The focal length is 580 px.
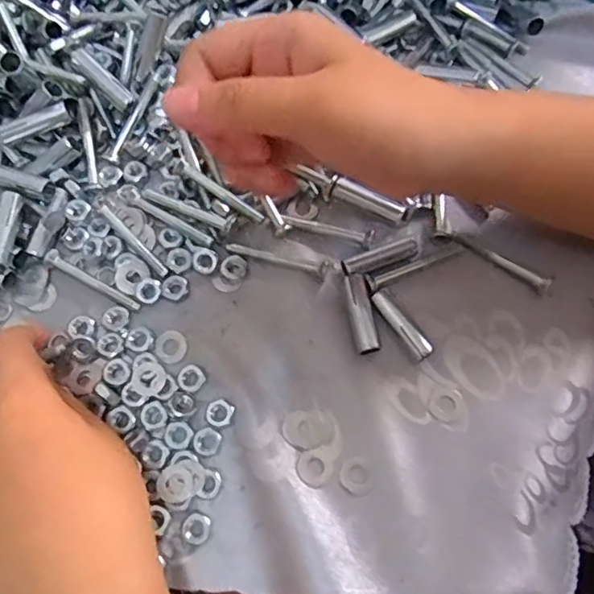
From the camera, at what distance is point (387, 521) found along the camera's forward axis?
10.24 inches

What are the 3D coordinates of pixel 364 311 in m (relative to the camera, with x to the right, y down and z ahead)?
(0.033, 0.007, 0.287)

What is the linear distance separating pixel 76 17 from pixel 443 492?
1.065 feet

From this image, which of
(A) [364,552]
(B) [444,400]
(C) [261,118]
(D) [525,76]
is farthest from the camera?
(D) [525,76]

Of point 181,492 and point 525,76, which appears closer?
point 181,492

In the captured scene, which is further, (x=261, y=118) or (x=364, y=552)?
(x=364, y=552)

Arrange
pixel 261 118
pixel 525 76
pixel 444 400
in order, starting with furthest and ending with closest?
1. pixel 525 76
2. pixel 444 400
3. pixel 261 118

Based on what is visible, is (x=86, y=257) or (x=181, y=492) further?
(x=86, y=257)

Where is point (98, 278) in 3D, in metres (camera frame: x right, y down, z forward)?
(-0.104, -0.010, 0.306)

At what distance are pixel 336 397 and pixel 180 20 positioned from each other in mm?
243

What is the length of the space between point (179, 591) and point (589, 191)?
0.839 ft

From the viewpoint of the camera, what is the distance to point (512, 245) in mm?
300

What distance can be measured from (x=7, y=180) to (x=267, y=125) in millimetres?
172

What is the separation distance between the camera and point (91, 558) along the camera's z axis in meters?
0.205

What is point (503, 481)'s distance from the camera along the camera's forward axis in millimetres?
263

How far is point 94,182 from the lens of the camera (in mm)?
321

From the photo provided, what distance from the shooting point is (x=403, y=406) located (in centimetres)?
27.9

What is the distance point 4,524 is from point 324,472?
132mm

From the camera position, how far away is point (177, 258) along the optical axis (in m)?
0.305

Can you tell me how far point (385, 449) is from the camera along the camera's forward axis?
272 millimetres

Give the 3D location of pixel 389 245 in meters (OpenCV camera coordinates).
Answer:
(0.048, -0.027, 0.304)

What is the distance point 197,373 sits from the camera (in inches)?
11.20

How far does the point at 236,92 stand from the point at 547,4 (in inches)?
9.87
